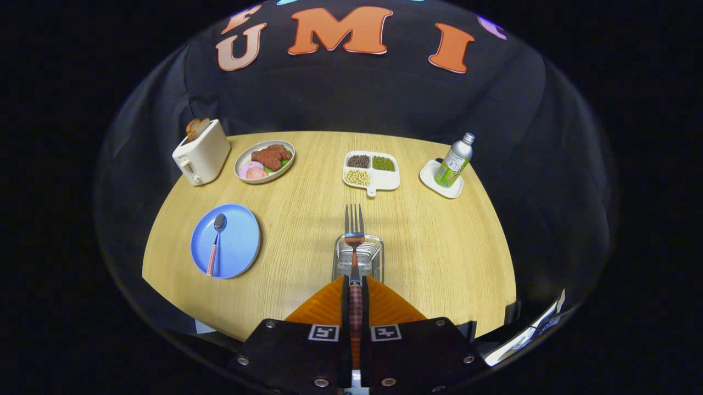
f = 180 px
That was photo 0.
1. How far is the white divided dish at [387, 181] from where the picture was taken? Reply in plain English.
I'd estimate 18.4 in.
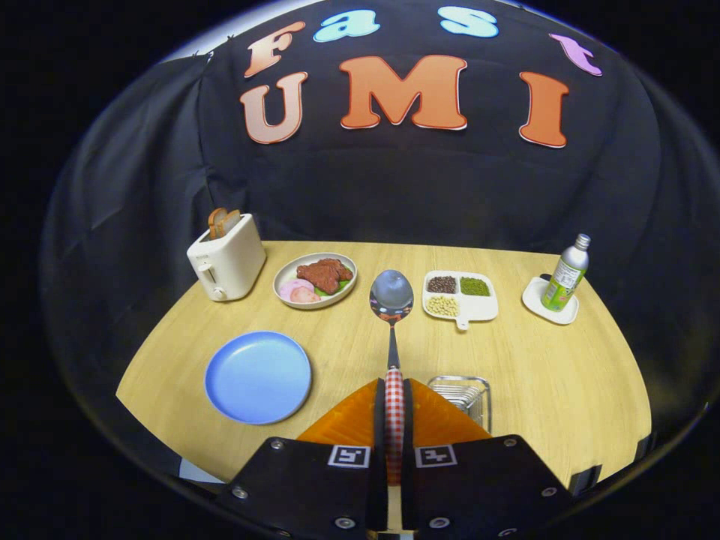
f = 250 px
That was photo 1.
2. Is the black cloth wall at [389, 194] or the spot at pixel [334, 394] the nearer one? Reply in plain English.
The spot at pixel [334, 394] is closer to the camera.
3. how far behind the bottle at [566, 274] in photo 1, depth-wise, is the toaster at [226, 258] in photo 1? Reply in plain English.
That's about 6.5 in.
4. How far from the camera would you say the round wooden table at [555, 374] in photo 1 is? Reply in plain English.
Roughly 10.6 in from the viewpoint.
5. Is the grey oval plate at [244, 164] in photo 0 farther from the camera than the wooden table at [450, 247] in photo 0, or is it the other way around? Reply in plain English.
The grey oval plate is further.
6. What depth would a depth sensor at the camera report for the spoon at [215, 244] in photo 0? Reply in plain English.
The spoon at [215, 244] in photo 0 sits about 12.2 in away.
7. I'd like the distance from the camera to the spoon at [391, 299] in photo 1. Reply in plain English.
It's about 8.0 in away.
